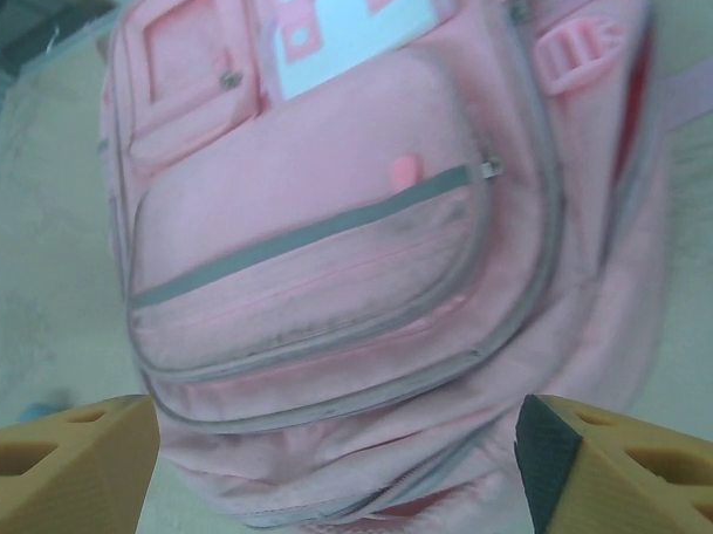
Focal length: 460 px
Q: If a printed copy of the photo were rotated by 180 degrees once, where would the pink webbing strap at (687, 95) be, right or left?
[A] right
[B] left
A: B
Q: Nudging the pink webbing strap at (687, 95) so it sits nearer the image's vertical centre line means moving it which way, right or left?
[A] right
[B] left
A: B
